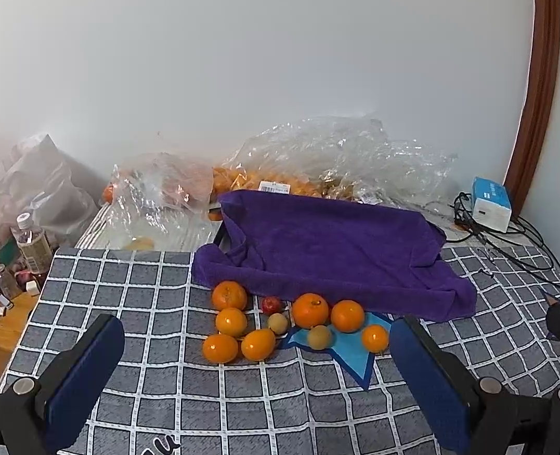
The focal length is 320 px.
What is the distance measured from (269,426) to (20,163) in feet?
1.915

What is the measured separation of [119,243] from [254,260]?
0.667 ft

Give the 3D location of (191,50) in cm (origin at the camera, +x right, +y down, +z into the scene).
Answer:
(-16.6, -34.3, 53.3)

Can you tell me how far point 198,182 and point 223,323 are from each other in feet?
0.916

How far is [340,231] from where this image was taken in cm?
52.2

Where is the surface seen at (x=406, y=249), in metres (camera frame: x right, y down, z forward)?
(0.206, 0.036, 0.492)

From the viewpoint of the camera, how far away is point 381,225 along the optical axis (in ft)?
1.753

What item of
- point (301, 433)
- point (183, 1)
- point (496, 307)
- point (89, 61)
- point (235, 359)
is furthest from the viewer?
point (89, 61)

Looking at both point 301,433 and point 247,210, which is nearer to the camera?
point 301,433

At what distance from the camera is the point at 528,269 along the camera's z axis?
0.470 metres

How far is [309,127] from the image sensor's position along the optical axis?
0.598 metres

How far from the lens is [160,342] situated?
320mm

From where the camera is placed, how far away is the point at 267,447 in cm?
23.4

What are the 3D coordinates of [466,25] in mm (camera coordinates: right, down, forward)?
(416, -434, 507)

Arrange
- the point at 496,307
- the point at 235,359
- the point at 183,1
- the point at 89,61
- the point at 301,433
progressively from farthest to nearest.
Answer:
the point at 89,61
the point at 183,1
the point at 496,307
the point at 235,359
the point at 301,433

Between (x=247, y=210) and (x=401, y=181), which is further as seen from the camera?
(x=401, y=181)

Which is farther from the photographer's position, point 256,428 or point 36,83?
point 36,83

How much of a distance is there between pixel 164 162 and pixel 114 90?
23.2 cm

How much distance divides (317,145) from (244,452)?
1.741 ft

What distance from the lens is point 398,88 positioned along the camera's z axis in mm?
589

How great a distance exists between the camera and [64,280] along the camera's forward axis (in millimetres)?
362

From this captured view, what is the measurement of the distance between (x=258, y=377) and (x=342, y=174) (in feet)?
1.377

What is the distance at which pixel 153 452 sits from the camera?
0.703 feet
